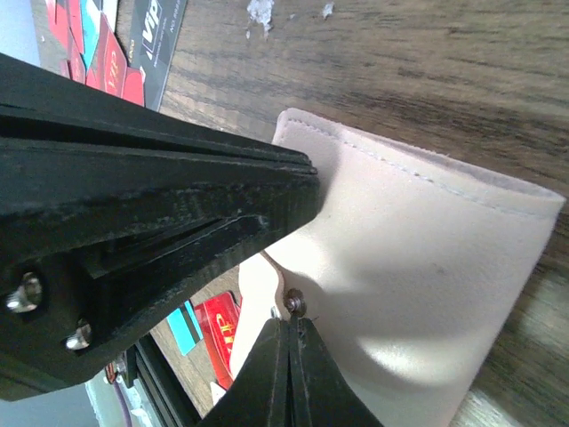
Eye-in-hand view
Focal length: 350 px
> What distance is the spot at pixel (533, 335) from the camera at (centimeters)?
7.2
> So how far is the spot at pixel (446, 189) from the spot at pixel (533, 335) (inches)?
1.5
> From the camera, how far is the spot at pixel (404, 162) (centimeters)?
7.2
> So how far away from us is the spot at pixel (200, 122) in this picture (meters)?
0.163
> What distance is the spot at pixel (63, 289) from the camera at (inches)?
2.8
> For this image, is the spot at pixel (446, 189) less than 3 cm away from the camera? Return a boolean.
false
